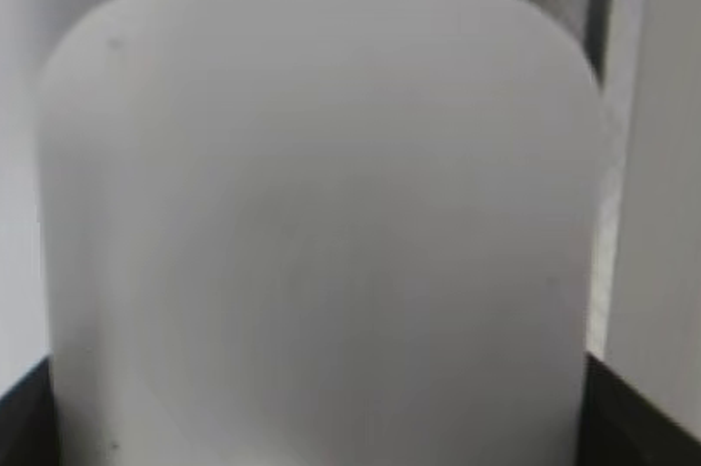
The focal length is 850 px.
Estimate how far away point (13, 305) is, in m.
0.157
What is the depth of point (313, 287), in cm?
9.4
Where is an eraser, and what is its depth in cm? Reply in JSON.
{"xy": [319, 339], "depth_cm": 9.5}
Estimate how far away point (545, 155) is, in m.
0.091
